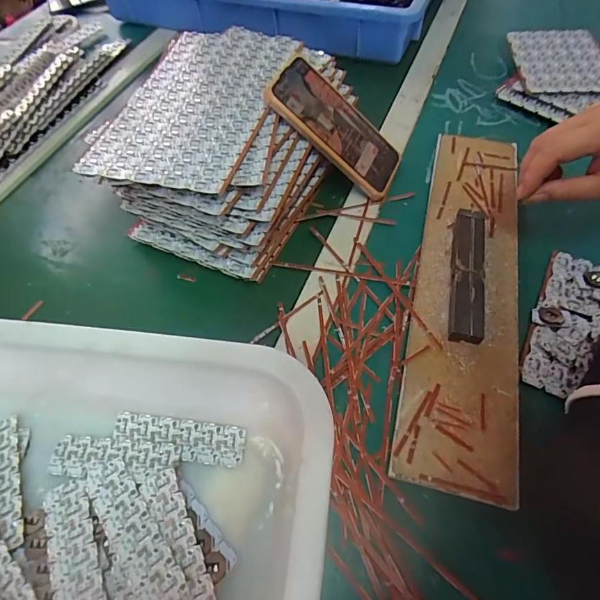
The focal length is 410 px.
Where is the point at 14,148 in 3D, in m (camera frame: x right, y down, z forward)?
(-0.370, -0.196, 0.537)

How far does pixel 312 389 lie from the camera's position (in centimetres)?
25.2

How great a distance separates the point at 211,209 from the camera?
1.217ft

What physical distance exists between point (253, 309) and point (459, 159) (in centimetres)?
29.6

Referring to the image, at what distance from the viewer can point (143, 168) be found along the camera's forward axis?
377 millimetres

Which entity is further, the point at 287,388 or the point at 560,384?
the point at 560,384

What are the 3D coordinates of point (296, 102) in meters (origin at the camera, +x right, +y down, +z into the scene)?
(-0.003, -0.201, 0.421)

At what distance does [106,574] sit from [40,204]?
42.2cm

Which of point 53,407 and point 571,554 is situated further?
point 53,407

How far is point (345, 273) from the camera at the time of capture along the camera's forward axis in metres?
0.410

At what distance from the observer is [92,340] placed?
0.934ft

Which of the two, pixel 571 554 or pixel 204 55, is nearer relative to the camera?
pixel 571 554

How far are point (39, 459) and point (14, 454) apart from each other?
0.72 inches

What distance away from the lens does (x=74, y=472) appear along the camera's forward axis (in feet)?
1.048

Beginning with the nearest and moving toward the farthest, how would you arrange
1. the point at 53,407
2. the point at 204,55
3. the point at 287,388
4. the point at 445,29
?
1. the point at 287,388
2. the point at 53,407
3. the point at 204,55
4. the point at 445,29

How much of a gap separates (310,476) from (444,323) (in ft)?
0.641

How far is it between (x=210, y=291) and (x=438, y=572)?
30.4 cm

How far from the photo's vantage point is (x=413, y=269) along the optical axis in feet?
1.339

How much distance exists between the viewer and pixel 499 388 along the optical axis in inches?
13.12

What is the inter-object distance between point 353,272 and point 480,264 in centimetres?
11.7

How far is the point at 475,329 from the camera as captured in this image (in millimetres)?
340

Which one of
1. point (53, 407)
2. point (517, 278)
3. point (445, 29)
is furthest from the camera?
point (445, 29)

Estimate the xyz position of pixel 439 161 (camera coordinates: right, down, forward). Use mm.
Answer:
(162, -160, 479)
